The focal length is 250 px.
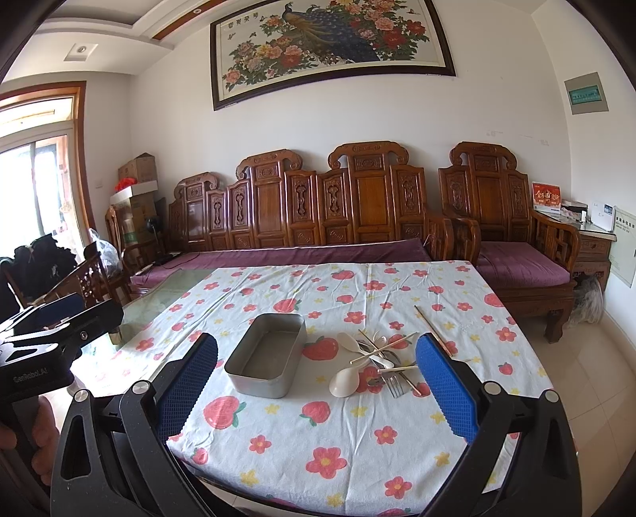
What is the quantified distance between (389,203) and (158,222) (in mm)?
1793

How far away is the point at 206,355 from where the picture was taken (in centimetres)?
10.1

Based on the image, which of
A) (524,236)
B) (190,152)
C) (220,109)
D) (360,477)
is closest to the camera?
(360,477)

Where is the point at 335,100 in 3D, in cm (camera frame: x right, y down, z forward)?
(12.8, -112.2, 136.3)

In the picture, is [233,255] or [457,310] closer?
[457,310]

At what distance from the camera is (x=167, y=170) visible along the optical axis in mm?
1855

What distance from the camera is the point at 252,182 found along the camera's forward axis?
5.471 ft

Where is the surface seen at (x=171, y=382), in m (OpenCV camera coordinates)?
(-0.055, 0.043, 0.073)

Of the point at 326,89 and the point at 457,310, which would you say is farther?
the point at 326,89

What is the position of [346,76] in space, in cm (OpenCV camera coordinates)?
(19.9, -128.0, 125.9)

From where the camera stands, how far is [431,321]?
54.8 centimetres

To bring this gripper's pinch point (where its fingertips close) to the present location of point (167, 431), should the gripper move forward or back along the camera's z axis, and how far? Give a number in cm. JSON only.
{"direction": "back", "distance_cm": 6.8}

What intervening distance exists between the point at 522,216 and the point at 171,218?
9.223 ft

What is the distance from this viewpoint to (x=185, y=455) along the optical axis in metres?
0.272

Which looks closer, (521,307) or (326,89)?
(521,307)

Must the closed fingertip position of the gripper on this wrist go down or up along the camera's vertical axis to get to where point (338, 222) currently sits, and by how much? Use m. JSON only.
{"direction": "up", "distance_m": 0.333}

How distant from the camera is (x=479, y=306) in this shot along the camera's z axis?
0.559 metres

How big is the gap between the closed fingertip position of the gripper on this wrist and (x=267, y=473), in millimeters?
299

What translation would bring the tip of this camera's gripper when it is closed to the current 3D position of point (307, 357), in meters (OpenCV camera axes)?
(-0.020, 0.154, 0.370)

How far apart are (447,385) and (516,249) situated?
1508 millimetres

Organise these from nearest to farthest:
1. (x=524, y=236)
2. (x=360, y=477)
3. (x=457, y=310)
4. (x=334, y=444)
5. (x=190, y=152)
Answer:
(x=360, y=477) → (x=334, y=444) → (x=457, y=310) → (x=524, y=236) → (x=190, y=152)

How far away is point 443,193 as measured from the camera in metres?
1.351

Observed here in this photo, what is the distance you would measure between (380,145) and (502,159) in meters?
0.871

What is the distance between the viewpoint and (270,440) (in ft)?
1.037

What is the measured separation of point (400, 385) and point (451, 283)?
0.445 m

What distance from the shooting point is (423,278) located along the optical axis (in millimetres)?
757

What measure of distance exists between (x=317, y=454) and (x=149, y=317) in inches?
29.40
